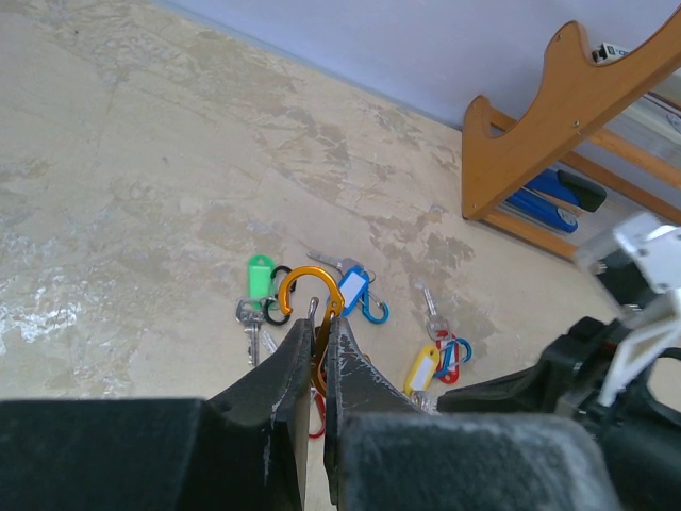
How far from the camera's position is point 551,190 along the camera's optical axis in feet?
1.58

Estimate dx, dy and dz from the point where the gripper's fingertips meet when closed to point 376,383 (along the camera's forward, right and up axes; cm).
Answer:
(-6.2, 1.4, -0.1)

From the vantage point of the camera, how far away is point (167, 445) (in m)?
0.03

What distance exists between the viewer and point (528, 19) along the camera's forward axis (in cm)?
45.0

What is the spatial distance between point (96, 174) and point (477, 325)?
36.2 cm

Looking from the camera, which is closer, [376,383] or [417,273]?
[376,383]

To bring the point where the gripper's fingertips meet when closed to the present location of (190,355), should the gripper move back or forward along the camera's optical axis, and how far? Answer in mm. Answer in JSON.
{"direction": "forward", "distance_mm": 143}

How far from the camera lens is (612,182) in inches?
23.04

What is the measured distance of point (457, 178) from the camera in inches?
19.53

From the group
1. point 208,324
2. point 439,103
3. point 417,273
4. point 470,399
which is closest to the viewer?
point 470,399

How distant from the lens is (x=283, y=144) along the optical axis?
0.41 m

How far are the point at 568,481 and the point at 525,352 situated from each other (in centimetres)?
43.3

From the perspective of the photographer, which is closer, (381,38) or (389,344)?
(389,344)

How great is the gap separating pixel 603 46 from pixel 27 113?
48.9 cm

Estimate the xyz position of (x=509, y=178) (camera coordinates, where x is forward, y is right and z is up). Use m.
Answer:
(0.407, 0.161, 0.080)

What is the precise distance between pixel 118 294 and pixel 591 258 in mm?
288

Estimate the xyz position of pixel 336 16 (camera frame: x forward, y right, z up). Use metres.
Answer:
(0.462, -0.010, 0.273)

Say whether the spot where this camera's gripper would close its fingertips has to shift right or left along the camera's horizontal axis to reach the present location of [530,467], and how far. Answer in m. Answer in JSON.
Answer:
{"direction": "right", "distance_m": 0.021}

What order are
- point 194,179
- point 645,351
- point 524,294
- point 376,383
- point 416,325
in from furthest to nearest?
point 524,294 > point 416,325 > point 194,179 > point 645,351 > point 376,383

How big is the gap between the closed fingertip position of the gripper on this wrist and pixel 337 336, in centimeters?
3.0

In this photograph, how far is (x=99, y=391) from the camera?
0.26 meters

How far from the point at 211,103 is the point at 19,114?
0.15 metres

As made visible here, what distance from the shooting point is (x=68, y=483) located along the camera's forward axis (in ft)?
0.09

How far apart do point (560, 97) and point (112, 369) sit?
16.78 inches

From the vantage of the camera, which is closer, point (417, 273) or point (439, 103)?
point (417, 273)

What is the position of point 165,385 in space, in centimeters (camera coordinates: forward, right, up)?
(27.6, -12.1, -8.5)

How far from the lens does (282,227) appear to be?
1.206 feet
